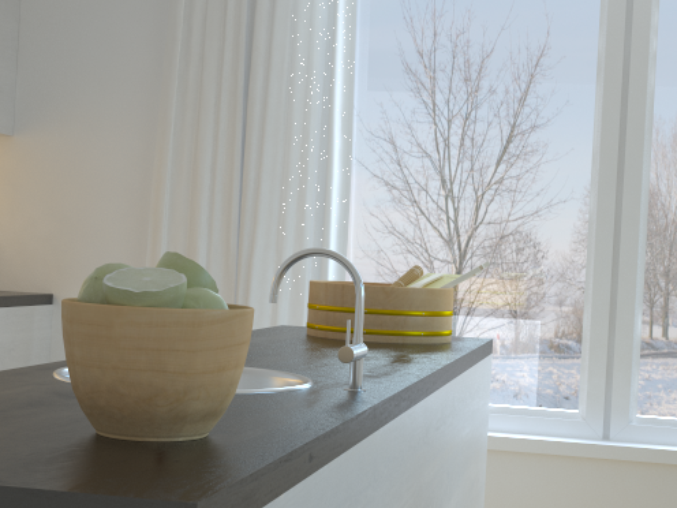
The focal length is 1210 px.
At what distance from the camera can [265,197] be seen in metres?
4.42

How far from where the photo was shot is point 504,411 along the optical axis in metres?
4.40

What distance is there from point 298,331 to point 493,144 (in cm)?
152

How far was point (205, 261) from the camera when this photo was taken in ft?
14.8

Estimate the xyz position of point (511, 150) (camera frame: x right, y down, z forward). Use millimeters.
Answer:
(636, -379, 4418)

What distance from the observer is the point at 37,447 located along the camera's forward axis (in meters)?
1.20

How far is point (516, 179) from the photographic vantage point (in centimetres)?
441

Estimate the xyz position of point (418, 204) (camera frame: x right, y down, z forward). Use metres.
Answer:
(0.30, -0.19, 4.49)

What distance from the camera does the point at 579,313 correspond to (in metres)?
4.36

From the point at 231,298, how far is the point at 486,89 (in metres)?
1.22

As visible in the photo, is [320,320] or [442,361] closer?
[442,361]

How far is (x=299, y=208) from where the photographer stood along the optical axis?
14.4 ft

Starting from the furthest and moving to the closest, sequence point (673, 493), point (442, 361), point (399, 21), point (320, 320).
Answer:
point (399, 21) → point (673, 493) → point (320, 320) → point (442, 361)

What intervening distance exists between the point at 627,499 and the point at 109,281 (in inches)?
131

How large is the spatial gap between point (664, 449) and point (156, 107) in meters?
2.26

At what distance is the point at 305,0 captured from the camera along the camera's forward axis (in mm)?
4423

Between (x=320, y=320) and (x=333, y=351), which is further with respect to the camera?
(x=320, y=320)

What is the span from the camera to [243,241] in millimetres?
4424

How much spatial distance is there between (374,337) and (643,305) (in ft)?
5.56

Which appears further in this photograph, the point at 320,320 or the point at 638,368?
the point at 638,368

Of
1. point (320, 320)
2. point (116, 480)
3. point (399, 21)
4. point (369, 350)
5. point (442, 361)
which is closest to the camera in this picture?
point (116, 480)

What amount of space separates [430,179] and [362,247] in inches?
14.3

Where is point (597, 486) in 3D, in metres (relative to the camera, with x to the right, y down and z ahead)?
(0.92, 0.83, 4.24)
